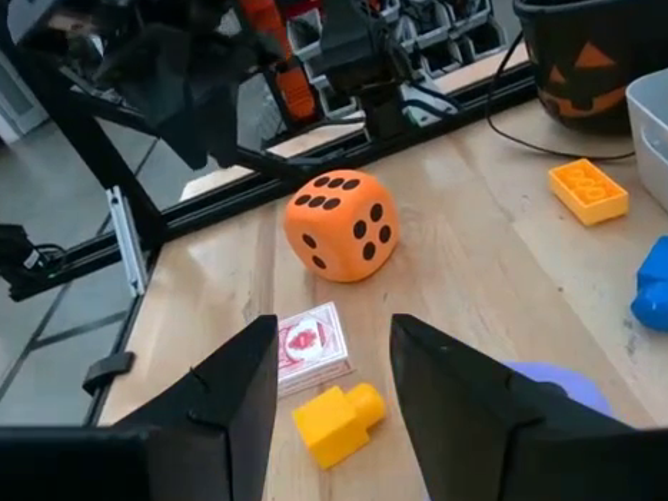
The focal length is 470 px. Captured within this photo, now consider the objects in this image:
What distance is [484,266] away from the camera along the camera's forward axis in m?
0.402

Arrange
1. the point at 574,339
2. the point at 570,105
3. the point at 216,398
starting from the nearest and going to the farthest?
the point at 216,398 < the point at 574,339 < the point at 570,105

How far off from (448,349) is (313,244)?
0.345 meters

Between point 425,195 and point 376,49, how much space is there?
171 millimetres

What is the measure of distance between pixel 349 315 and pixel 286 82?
2.449m

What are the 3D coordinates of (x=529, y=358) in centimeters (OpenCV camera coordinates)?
(13.0, 7.2, 32.2)

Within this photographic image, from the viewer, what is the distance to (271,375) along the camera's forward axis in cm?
8.7

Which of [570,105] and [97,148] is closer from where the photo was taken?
[570,105]

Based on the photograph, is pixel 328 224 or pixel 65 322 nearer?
pixel 328 224

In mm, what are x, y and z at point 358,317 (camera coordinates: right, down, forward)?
(20, 58, 408)

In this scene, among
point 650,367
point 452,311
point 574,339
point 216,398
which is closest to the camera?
point 216,398

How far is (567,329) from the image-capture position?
1.082 feet

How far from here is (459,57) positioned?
2.141 metres

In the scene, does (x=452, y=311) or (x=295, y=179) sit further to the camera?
(x=295, y=179)

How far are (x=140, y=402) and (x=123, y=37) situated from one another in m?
0.325

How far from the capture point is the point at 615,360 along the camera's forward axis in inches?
11.90

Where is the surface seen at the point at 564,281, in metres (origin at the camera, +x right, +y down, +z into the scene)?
(0.170, 0.023, 0.362)

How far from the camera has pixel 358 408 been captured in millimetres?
306

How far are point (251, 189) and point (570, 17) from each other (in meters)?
0.411

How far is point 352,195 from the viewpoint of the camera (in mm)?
410

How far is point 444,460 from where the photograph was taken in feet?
0.260

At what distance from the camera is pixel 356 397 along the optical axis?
0.313 m

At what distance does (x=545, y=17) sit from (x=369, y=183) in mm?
207
